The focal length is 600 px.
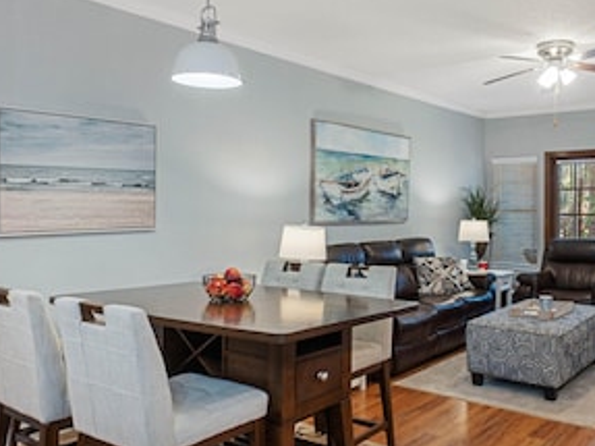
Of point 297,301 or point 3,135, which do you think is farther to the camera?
point 3,135

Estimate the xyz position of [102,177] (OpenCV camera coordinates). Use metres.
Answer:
(-1.15, -0.27, 3.87)

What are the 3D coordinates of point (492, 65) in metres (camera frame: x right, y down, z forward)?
(1.81, -1.45, 5.29)

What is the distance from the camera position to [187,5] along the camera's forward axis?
162 inches

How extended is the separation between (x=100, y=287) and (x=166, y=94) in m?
1.34

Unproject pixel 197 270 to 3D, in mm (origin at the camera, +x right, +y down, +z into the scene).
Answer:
(-679, 346, 4453)

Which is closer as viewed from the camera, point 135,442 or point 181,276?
point 135,442

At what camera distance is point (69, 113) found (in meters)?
3.74

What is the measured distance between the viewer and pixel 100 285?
154 inches

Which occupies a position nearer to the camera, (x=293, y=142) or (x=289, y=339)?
(x=289, y=339)

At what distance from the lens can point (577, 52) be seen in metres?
4.65

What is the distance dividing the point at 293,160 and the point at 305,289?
1872mm

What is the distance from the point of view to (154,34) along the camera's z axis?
417 centimetres

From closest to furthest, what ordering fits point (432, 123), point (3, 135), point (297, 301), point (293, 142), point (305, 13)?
point (297, 301) → point (3, 135) → point (305, 13) → point (293, 142) → point (432, 123)

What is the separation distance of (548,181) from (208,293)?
19.1 feet

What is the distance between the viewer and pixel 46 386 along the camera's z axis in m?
2.38

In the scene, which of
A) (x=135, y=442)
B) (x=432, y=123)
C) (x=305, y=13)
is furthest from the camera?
(x=432, y=123)

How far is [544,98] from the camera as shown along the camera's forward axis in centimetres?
681

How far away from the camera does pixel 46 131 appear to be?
142 inches

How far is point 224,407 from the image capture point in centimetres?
220

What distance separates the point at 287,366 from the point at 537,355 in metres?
2.31

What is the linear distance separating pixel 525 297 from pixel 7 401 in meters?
5.02

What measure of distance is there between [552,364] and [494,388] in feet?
1.66
